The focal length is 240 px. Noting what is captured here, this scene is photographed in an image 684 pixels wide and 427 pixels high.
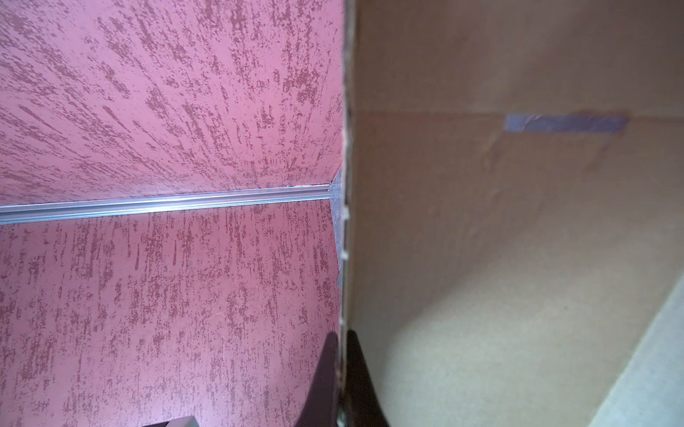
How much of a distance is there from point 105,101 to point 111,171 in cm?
24.0

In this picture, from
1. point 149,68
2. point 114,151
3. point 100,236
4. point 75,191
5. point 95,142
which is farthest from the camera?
point 100,236

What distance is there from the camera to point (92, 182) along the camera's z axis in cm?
52.2

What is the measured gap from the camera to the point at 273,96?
36.5 centimetres

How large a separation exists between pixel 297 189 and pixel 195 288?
15.02 inches

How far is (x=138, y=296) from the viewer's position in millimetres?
616

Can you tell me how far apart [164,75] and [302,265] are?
0.545 meters

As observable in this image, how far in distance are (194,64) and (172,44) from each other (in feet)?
0.098

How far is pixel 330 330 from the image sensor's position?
0.698 metres

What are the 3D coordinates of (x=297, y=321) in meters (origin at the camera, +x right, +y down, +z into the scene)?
(-0.115, 0.305, 0.684)

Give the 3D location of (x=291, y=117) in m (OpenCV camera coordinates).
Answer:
(-0.081, -0.147, 0.419)

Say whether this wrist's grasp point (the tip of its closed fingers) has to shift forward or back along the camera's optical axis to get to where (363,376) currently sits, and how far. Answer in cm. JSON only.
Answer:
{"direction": "back", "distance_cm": 2.5}

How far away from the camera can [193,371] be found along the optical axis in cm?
60.2

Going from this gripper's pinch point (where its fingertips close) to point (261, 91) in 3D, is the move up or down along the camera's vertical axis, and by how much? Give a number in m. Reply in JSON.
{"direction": "up", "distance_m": 0.209}

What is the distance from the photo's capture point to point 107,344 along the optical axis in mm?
579

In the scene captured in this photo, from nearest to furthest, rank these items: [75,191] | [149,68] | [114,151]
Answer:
[149,68]
[114,151]
[75,191]

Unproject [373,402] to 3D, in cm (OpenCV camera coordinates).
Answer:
(0.9, 4.7, 6.1)

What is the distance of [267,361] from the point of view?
64.3 cm

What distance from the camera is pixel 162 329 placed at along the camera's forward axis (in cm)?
61.0

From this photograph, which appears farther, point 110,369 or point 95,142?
point 110,369

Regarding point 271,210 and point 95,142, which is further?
point 271,210

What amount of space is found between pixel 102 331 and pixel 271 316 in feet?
1.304

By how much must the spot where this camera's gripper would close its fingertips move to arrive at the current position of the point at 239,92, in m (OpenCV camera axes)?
(-0.140, -0.205, 0.250)

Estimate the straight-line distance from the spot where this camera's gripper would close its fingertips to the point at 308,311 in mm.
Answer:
652

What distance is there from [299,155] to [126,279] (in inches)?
21.38

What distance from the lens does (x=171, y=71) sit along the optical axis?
0.962 feet

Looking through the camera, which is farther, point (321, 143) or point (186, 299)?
point (186, 299)
